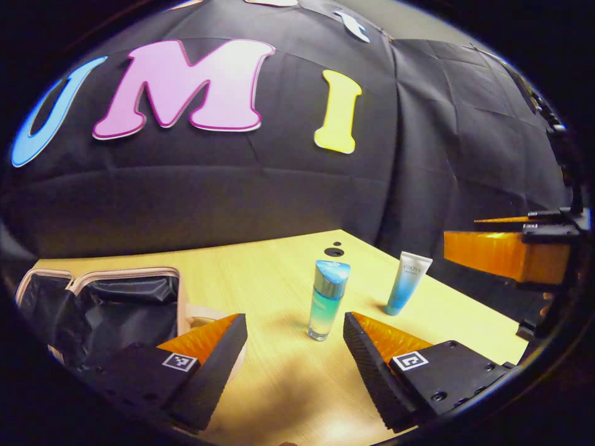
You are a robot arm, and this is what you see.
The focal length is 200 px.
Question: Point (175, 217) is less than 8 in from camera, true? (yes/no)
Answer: no

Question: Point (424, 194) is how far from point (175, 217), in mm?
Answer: About 748 mm apart.

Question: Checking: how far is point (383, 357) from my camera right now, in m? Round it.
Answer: Point (383, 357) sits about 0.07 m away.

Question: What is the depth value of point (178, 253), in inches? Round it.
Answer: Looks like 14 in.

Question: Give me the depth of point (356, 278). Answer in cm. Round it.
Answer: I'd say 36 cm.

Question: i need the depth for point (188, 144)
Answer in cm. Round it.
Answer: 31 cm or so.

